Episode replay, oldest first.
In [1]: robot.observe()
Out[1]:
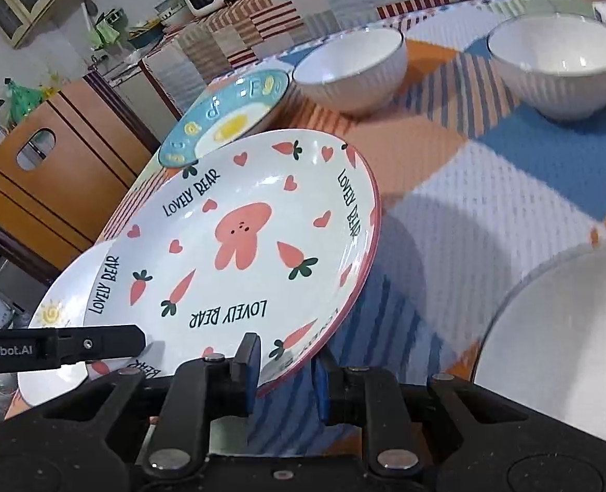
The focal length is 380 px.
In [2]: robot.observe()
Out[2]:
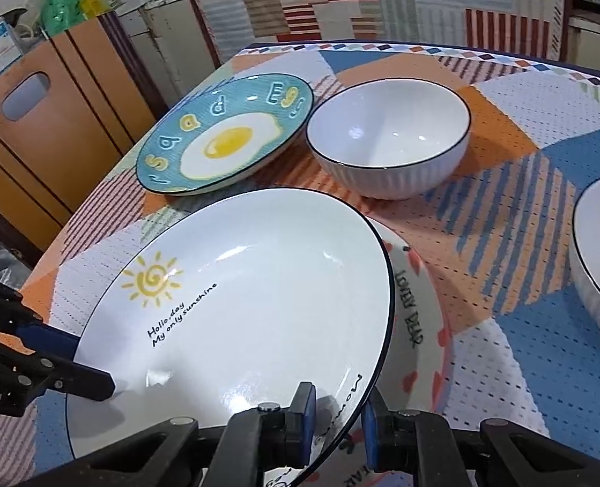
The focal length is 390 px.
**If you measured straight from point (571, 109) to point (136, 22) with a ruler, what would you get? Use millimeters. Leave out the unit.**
1991

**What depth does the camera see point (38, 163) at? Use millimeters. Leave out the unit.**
560

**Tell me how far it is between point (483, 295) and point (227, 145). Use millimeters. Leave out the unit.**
298

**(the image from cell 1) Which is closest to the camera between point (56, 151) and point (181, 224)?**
point (181, 224)

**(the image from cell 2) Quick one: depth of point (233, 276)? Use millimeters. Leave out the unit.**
232

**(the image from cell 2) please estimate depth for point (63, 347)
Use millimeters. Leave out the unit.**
218

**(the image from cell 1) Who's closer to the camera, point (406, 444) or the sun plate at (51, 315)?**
point (406, 444)

